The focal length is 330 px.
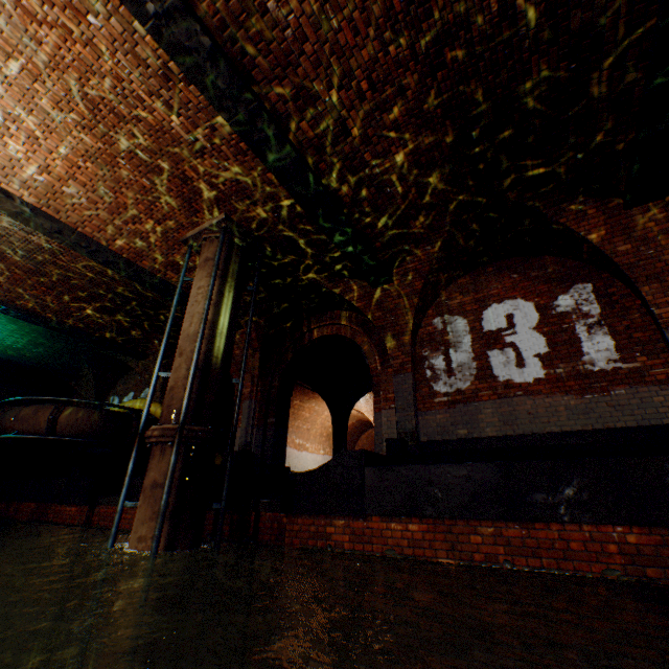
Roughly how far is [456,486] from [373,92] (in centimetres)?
568

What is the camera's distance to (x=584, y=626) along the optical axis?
3.57 meters

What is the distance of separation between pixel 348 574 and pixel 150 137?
754cm

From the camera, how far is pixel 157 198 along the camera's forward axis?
658 cm

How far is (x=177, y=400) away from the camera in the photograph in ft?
18.5

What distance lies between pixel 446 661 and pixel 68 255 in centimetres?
1044

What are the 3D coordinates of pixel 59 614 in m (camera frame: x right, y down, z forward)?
(-6.70, 6.81, 8.14)

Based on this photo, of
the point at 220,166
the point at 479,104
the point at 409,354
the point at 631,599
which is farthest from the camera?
the point at 409,354

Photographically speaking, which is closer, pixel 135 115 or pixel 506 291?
pixel 135 115

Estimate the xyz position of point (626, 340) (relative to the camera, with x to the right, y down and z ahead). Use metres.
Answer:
(5.40, 0.11, 6.19)

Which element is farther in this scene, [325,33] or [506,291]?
[506,291]

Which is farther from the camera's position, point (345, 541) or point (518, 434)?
point (518, 434)

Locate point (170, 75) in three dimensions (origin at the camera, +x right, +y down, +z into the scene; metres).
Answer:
(-2.17, -3.43, 4.44)

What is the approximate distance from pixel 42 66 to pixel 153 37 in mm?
2038

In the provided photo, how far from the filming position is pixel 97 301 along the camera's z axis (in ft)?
33.1

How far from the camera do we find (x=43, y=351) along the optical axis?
43.9 ft

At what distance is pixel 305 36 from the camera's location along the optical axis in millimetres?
4145

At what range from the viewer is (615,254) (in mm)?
6316

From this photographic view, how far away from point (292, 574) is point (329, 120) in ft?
23.4

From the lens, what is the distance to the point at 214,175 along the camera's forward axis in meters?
6.00

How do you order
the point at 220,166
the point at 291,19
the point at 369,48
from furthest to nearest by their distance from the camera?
the point at 220,166, the point at 369,48, the point at 291,19

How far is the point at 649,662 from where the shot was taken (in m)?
3.26

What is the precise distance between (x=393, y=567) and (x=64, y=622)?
895 centimetres
